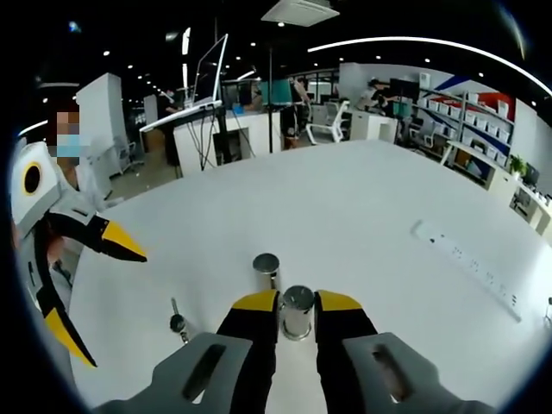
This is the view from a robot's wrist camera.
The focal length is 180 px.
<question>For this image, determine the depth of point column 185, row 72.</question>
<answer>Roughly 2861 mm.</answer>
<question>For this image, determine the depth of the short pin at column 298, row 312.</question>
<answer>Roughly 105 mm.</answer>
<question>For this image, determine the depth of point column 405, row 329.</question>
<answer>Roughly 124 mm.</answer>
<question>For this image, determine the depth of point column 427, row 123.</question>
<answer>Roughly 3363 mm.</answer>
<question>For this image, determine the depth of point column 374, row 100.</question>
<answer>Roughly 3363 mm.</answer>
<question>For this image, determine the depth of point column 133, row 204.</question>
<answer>Roughly 319 mm.</answer>
